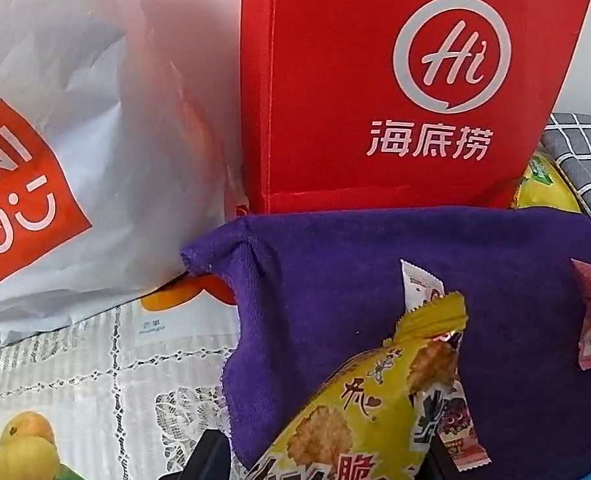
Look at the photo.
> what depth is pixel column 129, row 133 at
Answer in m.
0.171 m
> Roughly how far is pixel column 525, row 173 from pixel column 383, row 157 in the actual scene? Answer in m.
0.170 m
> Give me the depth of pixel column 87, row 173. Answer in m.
0.169 m
